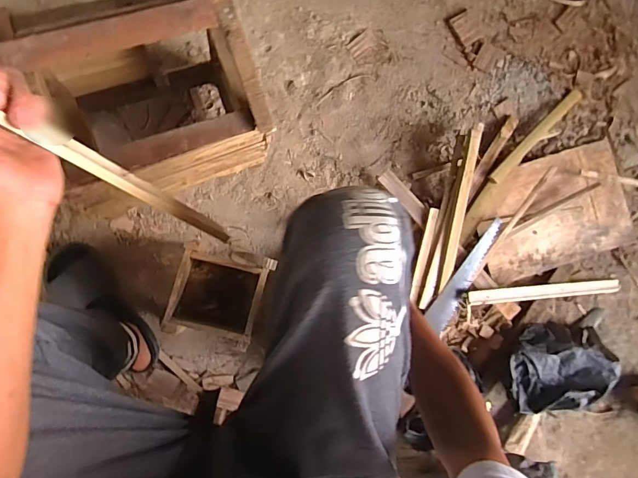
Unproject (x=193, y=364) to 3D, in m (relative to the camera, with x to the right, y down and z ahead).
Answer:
(-0.240, 0.239, 0.736)

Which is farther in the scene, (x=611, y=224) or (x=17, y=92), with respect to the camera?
(x=611, y=224)

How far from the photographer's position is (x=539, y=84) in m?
0.87

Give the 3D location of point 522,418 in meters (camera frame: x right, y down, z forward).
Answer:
(0.407, 0.363, 0.801)

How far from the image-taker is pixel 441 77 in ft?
2.75

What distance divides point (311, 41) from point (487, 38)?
369mm

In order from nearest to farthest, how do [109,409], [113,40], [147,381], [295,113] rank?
[109,409] → [113,40] → [147,381] → [295,113]

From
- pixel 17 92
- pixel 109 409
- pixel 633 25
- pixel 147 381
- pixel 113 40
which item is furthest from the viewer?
pixel 633 25

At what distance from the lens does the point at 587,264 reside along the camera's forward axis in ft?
2.91

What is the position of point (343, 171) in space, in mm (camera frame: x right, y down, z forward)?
(47, -136, 816)

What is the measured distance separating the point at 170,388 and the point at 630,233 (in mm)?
1013

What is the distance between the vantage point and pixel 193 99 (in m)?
0.76

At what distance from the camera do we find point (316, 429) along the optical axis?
37.6 cm

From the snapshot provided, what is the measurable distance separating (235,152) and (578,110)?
0.75 meters

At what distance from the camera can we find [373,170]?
0.83 metres

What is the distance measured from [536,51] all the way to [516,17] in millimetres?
84

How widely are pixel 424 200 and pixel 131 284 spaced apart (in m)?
0.60

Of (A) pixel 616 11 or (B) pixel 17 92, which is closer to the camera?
(B) pixel 17 92

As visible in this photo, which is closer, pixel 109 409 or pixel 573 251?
pixel 109 409

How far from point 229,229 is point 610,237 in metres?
0.80

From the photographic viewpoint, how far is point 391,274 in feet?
1.08

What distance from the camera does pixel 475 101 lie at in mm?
852

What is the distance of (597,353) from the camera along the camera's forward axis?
0.79 meters
